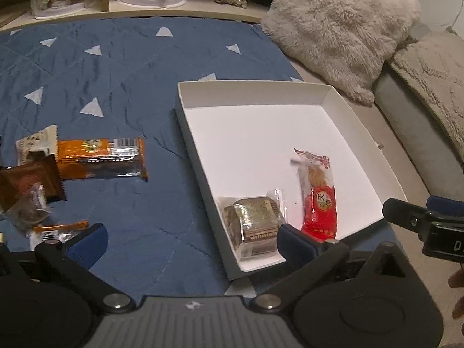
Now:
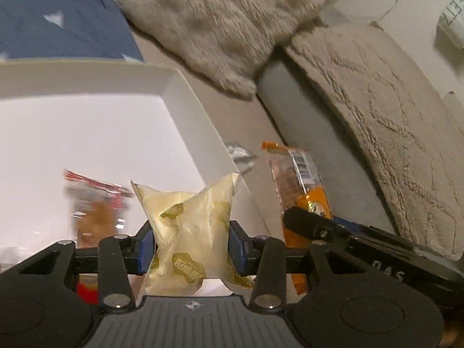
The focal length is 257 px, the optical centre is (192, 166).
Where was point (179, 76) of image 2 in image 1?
[333, 91]
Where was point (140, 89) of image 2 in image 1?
[310, 100]
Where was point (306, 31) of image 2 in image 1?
[403, 48]
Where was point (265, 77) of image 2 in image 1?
[379, 87]
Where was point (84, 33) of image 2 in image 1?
[259, 60]
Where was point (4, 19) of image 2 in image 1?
[195, 46]
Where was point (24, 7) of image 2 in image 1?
[203, 37]
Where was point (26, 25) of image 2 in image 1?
[216, 53]
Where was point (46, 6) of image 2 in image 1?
[219, 37]
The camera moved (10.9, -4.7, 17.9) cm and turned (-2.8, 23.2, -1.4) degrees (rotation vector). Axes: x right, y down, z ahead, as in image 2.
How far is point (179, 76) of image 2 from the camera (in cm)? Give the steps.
In image 1: (333, 91)
Lens distortion: too large to triangulate
Estimated depth: about 33.0 cm
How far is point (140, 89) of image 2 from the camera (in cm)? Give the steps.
In image 1: (310, 100)
Lens distortion: too large to triangulate
Estimated depth: about 33.3 cm
